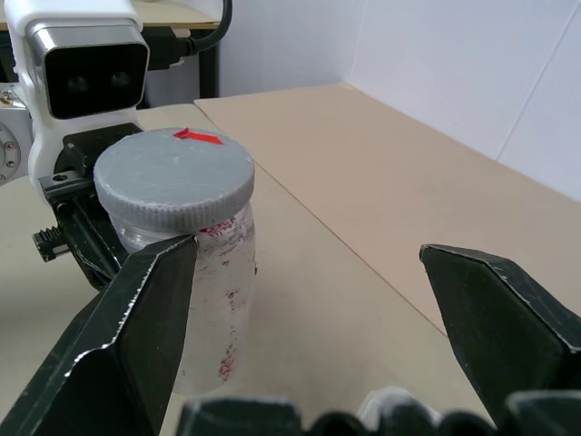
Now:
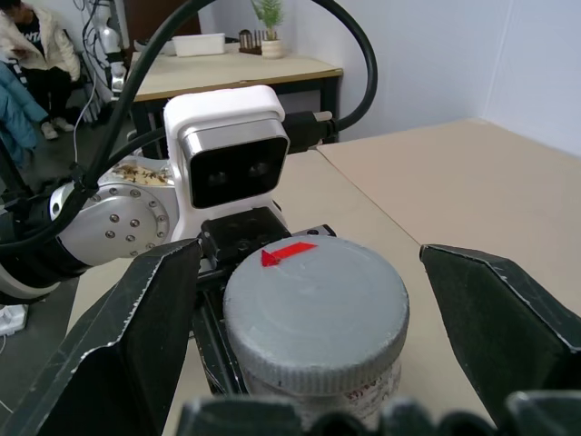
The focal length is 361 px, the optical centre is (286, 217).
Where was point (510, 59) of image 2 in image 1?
[371, 29]
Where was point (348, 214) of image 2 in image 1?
hidden
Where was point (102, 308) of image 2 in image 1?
on the gripper
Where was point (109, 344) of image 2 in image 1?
on the gripper
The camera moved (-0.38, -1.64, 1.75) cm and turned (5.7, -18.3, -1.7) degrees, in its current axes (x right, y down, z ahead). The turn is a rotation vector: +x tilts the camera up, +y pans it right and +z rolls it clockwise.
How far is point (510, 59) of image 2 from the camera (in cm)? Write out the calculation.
Same point in image 1: (371, 29)
Lens distortion: small
With the camera's turn undone = (371, 29) rotated by (-5.7, 18.3, 1.7) degrees = (506, 55)
Shift in x = 506 - 510 = -4 px, too small to triangulate
Depth: about 72.8 cm
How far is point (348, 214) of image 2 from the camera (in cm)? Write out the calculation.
Same point in image 1: hidden, so can't triangulate
Depth: about 50.6 cm
